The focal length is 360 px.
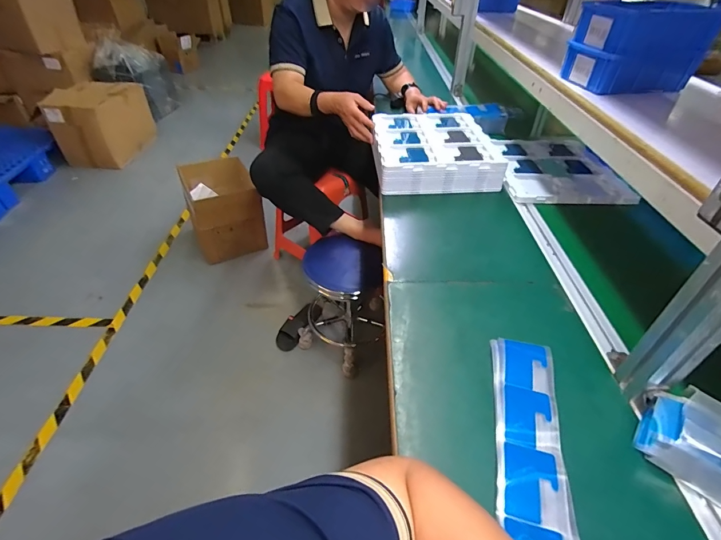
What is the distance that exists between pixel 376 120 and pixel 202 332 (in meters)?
1.03

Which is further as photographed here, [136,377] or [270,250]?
[270,250]

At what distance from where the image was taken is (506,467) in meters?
0.40

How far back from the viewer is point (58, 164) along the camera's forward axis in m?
2.06

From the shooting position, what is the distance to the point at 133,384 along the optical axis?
4.092 feet

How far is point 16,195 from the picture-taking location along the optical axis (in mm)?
1843

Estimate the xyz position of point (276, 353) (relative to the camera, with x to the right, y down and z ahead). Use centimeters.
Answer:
(-31.5, 31.1, 136.1)

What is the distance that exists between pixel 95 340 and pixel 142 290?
256 millimetres

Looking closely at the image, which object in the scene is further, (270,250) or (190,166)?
(270,250)

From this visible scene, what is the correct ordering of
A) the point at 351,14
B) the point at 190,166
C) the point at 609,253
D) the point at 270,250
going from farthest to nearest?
the point at 270,250 > the point at 190,166 > the point at 351,14 > the point at 609,253

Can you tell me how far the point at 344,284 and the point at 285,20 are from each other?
0.77 m

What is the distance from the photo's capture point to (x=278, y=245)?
175.1 centimetres

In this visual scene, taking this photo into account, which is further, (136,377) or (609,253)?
(136,377)

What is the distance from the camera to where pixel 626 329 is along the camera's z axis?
0.56m

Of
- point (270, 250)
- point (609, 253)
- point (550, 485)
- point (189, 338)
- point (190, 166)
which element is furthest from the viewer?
point (270, 250)

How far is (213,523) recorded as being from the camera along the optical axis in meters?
0.19

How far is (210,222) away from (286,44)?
80.3cm

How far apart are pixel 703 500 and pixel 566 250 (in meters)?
0.43

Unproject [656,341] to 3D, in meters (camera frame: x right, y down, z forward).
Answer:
(0.341, 0.082, 0.420)

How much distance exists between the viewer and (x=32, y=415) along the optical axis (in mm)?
1415

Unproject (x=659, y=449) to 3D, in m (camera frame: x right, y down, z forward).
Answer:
(0.320, 0.193, 0.391)

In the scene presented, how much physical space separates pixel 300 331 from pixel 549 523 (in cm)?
106.4

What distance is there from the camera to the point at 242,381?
1306 mm
